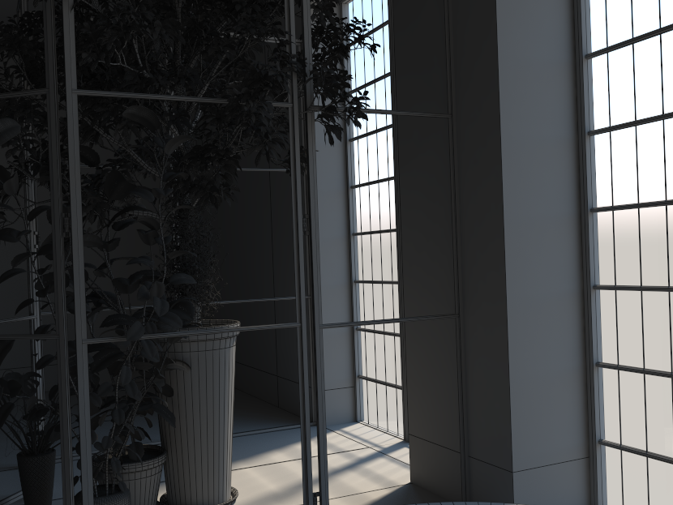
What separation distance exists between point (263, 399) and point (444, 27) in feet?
15.1

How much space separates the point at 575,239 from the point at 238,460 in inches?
113

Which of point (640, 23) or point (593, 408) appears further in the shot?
point (593, 408)

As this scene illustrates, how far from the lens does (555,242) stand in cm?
394

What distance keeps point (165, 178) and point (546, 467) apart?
2493 millimetres

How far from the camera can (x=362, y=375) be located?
636 centimetres

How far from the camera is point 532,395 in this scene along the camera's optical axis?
3.84 meters

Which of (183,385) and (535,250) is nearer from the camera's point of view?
(535,250)

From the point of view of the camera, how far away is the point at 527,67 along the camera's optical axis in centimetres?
388

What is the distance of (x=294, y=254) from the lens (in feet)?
12.0

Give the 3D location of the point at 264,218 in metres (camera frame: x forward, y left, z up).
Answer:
(7.33, 0.73, 0.35)

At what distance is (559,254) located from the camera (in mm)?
3952

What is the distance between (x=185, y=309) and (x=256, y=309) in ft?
12.5

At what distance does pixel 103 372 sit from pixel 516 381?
636 centimetres

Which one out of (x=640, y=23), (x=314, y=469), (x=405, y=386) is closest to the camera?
(x=640, y=23)

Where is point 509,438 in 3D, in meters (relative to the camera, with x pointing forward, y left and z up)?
(3.78, -0.91, -0.98)

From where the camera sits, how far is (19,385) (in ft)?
10.8

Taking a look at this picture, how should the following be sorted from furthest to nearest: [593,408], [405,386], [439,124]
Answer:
[405,386]
[439,124]
[593,408]

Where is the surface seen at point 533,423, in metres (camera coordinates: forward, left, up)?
(3.84, -1.05, -0.91)

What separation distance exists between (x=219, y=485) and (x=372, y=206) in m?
2.77

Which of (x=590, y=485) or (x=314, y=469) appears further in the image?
(x=314, y=469)

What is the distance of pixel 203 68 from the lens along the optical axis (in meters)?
4.40

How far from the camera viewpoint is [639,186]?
12.2 ft
